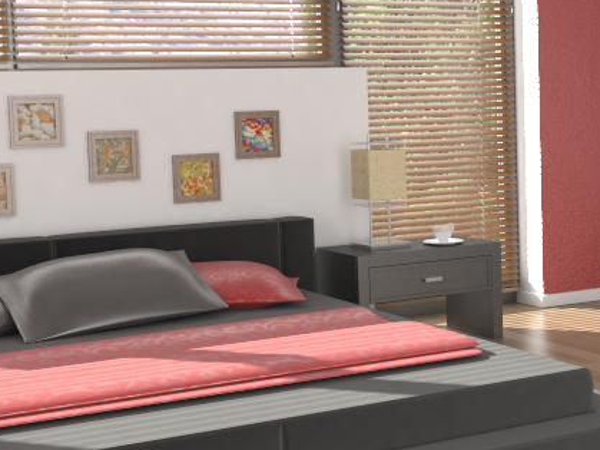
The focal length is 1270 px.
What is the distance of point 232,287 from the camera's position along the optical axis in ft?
15.4

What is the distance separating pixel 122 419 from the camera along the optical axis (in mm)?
3155

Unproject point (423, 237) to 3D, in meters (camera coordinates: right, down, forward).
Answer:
(0.60, 0.06, 6.15)

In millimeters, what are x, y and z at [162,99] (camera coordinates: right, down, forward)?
(-551, -510, 5275)

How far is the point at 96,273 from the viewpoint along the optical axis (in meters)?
4.47

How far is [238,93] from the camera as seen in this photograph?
541 centimetres

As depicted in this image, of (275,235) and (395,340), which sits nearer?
(395,340)

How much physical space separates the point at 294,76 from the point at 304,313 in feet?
4.41

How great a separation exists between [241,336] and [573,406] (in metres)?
1.11

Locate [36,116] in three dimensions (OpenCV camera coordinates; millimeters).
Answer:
(-1005, -419, 5075)

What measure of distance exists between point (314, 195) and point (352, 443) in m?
2.54

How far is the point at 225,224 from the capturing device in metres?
5.25

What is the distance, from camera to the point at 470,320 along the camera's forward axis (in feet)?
18.6

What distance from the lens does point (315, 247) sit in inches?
221

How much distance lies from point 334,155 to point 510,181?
1.16 metres

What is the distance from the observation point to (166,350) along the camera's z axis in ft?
12.6

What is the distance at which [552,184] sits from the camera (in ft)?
20.4

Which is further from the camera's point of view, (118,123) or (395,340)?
(118,123)

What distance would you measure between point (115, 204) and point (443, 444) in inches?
94.2

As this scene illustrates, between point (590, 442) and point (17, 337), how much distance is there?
201 cm

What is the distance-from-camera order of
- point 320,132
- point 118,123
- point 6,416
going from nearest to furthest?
point 6,416 → point 118,123 → point 320,132

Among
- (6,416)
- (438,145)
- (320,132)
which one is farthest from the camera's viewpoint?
(438,145)

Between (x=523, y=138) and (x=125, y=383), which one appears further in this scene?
(x=523, y=138)
